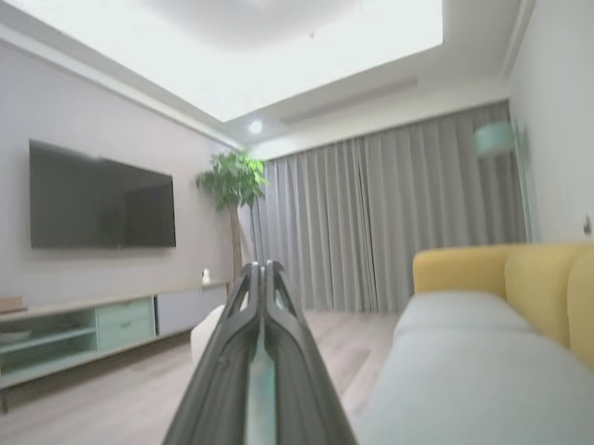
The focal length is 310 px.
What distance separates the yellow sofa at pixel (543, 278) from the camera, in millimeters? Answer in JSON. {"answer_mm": 1431}
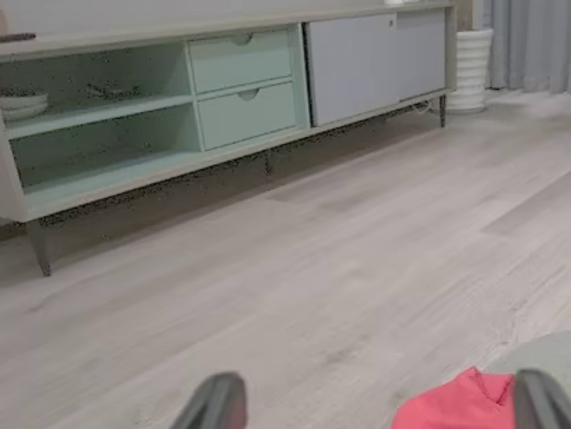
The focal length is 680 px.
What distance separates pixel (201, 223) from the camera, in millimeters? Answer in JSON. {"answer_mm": 1958}
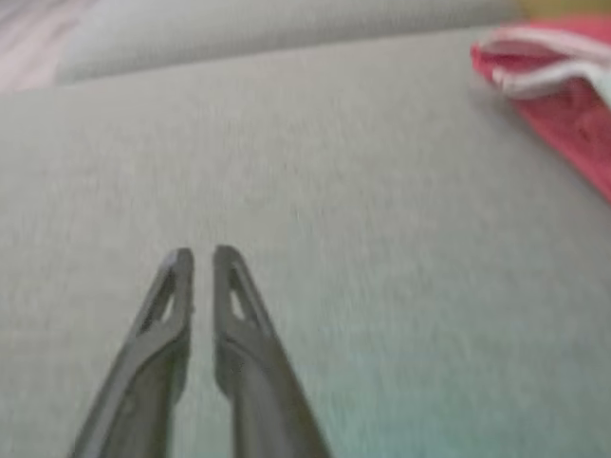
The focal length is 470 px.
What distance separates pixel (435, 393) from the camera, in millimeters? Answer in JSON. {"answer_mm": 146}
